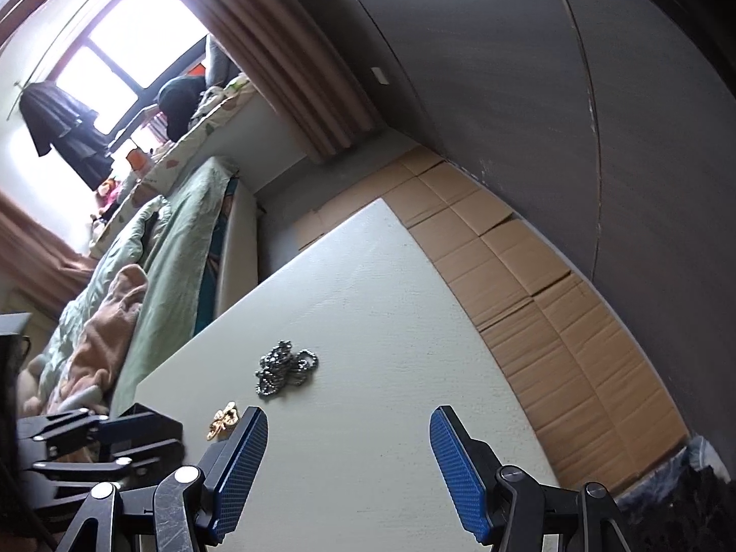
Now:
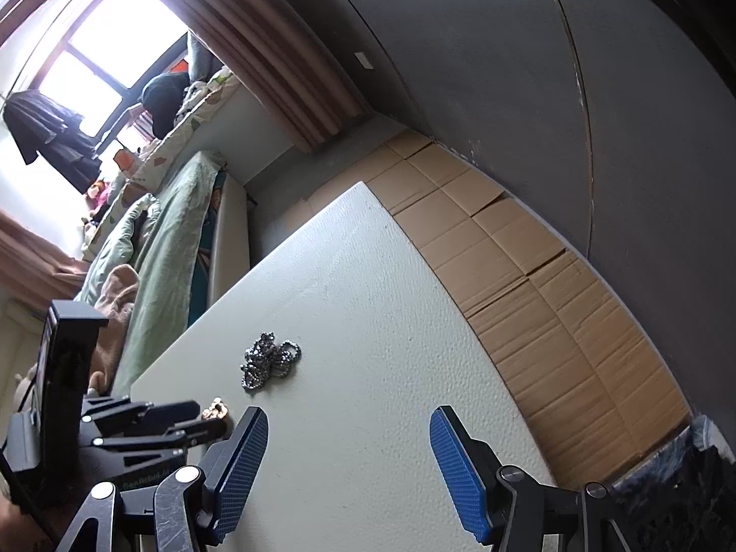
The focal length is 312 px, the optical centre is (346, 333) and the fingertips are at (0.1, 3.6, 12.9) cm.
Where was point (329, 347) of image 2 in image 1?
[346, 357]
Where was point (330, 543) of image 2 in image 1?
[338, 546]
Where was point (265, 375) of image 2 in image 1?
[280, 383]
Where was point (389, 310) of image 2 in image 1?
[408, 324]
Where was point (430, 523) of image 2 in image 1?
[442, 527]
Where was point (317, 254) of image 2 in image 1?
[338, 267]
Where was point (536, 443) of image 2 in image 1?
[544, 453]
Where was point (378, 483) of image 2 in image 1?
[391, 489]
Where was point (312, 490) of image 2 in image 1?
[324, 495]
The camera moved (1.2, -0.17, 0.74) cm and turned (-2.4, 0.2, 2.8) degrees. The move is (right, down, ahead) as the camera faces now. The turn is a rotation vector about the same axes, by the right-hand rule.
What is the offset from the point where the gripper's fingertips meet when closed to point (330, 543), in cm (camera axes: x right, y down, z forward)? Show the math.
Same point in image 1: (338, 546)
Lens distortion: too large to triangulate
Depth by eye ≈ 14.4 cm
Right of the camera ≈ -0.9 cm
Down from the camera ≈ 11.6 cm
From the fingertips = (right, down, depth) − fingertips = (-0.9, 11.6, 14.4) − (0.1, 3.6, 12.9) = (-1.0, 8.0, 1.5) cm
Would the fingertips close on that exact spot? no
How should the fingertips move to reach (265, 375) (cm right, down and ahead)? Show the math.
Same point in image 1: (280, 383)
Lens distortion: too large to triangulate
Depth by eye ≈ 22.8 cm
Right of the camera ≈ -6.1 cm
Down from the camera ≈ 3.2 cm
From the fingertips = (right, down, depth) − fingertips = (-6.1, 3.2, 22.8) − (0.1, 3.6, 12.9) = (-6.2, -0.4, 9.9) cm
Would the fingertips close on that exact spot? no
